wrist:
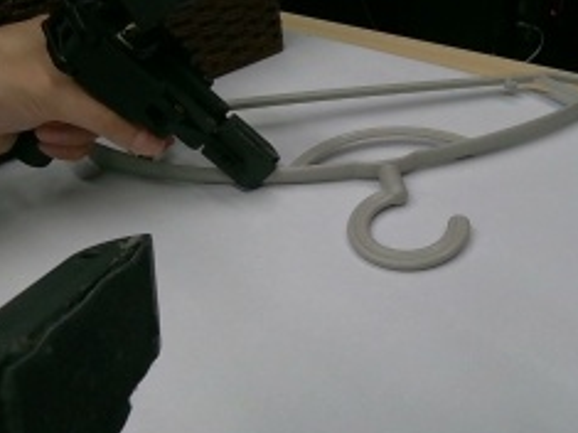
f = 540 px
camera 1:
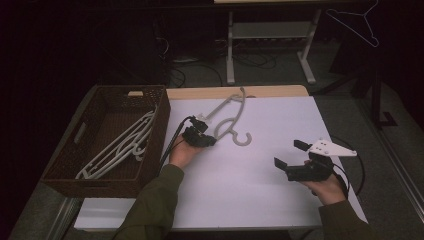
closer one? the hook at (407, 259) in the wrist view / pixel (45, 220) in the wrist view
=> the hook at (407, 259) in the wrist view
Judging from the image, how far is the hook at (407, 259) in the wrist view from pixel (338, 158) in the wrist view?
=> around 11.6cm
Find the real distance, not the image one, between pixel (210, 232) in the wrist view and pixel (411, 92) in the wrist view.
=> around 20.5cm
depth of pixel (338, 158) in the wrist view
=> around 35.9cm
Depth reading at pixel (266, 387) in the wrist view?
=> around 22.2cm
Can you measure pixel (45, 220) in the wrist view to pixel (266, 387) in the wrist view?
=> around 20.3cm
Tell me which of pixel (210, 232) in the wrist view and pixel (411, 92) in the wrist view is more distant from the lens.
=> pixel (411, 92) in the wrist view
